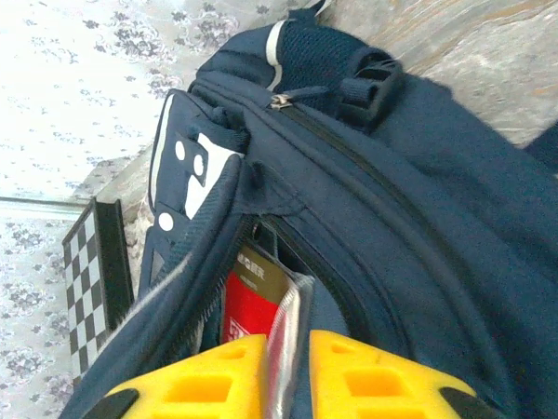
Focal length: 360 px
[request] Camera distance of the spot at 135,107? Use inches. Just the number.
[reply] 19.9
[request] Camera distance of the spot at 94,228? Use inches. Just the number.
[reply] 23.6
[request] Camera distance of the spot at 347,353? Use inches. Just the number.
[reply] 3.1
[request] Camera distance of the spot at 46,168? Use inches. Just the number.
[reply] 24.6
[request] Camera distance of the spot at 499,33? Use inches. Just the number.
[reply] 9.2
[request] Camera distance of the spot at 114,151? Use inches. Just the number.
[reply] 23.9
